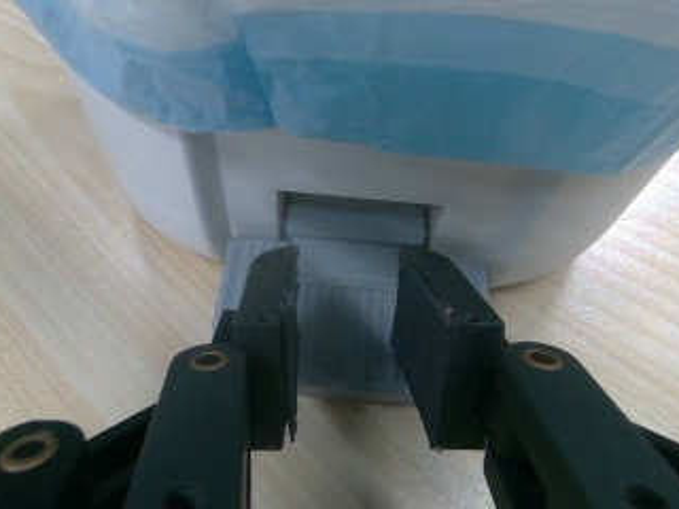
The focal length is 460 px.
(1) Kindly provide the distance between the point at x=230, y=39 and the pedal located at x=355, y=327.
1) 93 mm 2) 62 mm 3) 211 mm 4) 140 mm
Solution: 2
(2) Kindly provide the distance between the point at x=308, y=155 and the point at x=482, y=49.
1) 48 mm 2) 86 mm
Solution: 1
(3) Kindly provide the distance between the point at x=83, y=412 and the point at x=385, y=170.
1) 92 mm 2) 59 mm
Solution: 1
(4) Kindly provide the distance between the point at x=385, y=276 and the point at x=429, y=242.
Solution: 14 mm
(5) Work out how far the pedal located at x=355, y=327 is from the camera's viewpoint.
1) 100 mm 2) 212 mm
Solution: 1
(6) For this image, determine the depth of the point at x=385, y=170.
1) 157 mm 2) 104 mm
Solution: 2
